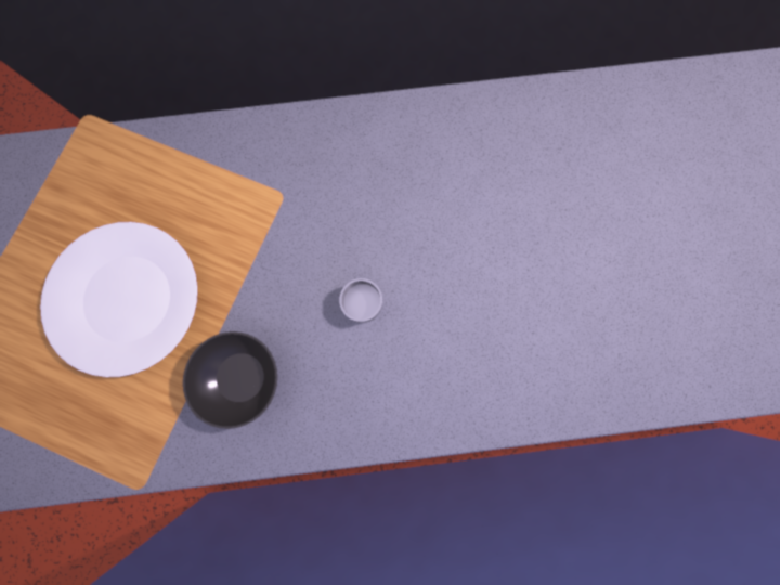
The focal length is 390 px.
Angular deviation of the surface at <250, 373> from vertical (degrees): 90
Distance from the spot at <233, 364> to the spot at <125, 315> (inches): 7
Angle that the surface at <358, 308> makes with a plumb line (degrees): 90
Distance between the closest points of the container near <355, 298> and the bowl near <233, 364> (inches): 4
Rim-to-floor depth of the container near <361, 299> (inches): 1
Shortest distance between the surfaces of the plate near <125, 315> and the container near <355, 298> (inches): 8
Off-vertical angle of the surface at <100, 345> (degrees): 70
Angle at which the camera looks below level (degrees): 81
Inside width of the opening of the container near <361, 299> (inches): 2
